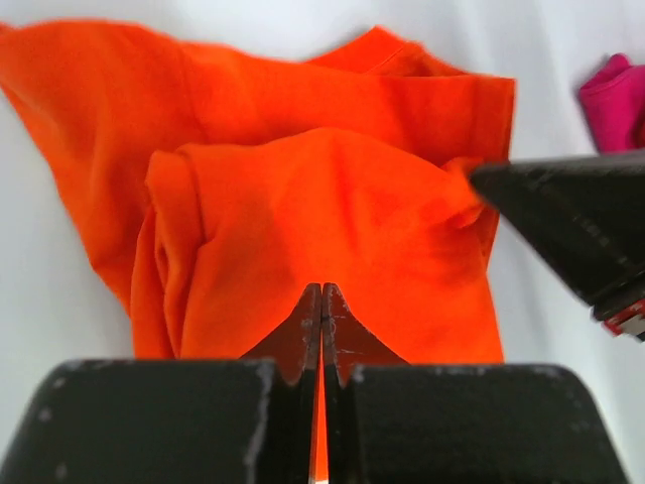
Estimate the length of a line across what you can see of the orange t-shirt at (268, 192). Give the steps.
Actual size ~ 19.9 cm
Edge pixels: (57, 187), (476, 198)
Size in pixels = sqrt((476 - 57)**2 + (198 - 187)**2) = 419 px
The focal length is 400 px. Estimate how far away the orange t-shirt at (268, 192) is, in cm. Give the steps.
Distance = focal length * actual size / size in pixels = 400 * 19.9 / 419 = 19.0 cm
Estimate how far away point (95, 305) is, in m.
0.177
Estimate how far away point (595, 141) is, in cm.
32.0
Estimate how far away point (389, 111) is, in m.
0.226
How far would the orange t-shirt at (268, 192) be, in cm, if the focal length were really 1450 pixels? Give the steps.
Distance = focal length * actual size / size in pixels = 1450 * 19.9 / 419 = 68.9 cm
